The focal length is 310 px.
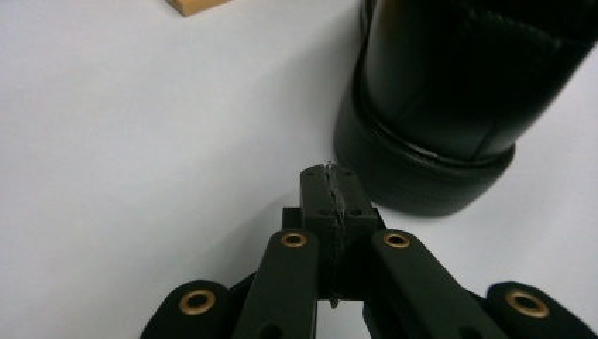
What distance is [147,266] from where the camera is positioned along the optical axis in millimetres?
125

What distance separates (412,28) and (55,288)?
16.2 centimetres

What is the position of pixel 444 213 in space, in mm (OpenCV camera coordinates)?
(72, 22, 148)

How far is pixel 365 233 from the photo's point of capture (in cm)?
7.7

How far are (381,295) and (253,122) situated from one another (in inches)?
4.87

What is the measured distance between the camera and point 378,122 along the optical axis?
0.13m

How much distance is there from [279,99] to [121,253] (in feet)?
0.37

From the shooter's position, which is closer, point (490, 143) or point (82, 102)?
point (490, 143)

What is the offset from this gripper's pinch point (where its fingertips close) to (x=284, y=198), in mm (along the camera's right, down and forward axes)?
(-17, 8, 37)

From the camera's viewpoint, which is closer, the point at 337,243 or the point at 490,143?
the point at 337,243

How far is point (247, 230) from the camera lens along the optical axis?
138 millimetres

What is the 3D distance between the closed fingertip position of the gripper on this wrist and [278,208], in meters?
0.04

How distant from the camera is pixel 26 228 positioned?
0.13 meters

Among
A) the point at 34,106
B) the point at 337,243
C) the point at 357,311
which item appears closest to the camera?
the point at 337,243

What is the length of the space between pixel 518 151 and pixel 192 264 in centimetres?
18.8

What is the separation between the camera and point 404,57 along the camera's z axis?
109mm

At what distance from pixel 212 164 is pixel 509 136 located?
0.425 ft

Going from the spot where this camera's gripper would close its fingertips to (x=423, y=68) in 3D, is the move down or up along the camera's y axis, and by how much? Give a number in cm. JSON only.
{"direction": "up", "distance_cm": 4.1}

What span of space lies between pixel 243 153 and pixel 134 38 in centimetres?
11.1

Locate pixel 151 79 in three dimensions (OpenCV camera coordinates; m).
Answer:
(-0.085, -0.052, 0.177)

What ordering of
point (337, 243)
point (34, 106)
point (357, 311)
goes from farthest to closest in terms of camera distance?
point (34, 106)
point (357, 311)
point (337, 243)

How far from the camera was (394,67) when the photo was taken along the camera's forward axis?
114 millimetres

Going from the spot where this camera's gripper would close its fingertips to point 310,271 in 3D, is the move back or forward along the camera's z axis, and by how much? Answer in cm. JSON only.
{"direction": "back", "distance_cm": 5.1}

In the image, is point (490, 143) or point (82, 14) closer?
point (490, 143)

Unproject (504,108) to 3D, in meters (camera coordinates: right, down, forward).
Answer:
(0.071, -0.021, 0.104)

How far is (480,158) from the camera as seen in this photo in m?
0.12

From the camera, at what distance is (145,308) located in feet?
0.38
